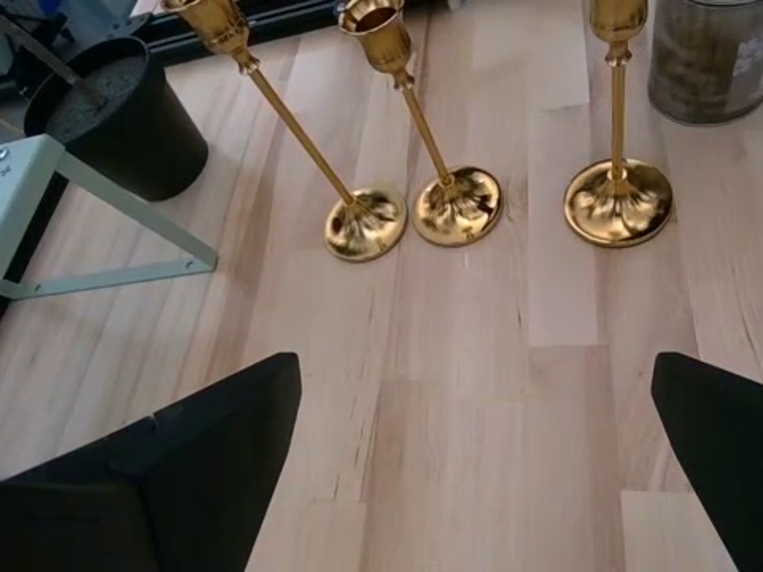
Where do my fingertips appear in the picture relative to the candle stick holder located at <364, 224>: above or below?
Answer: below
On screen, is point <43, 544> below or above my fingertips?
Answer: below
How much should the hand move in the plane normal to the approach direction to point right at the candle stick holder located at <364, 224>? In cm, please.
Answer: 6.2 left, 2.7 down
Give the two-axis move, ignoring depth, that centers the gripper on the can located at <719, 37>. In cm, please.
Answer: 15.5 right, 9.3 up
